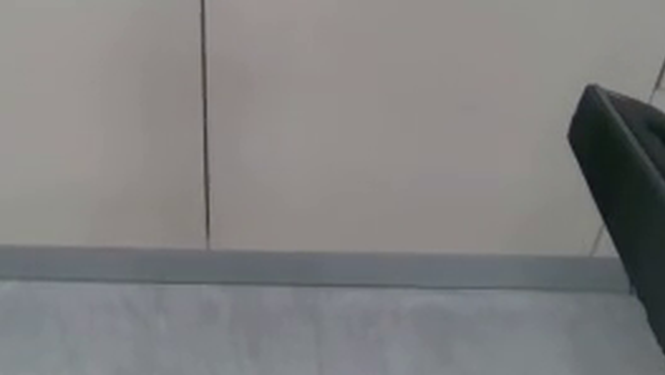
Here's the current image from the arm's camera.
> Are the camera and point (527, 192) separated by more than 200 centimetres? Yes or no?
No.
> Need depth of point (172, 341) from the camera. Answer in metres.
Approximately 0.926 metres.
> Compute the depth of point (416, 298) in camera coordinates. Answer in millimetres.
Approximately 1007 millimetres.
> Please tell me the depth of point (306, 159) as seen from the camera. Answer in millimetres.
Approximately 805 millimetres.
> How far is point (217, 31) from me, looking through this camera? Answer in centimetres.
Approximately 69.5 centimetres.
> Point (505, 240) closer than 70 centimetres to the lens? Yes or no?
No.
